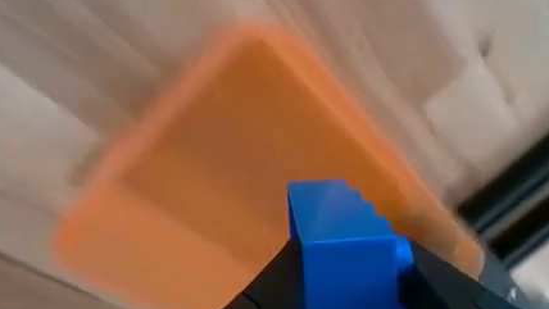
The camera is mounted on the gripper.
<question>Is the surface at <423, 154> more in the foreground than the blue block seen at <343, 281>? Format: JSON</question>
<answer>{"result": false}</answer>
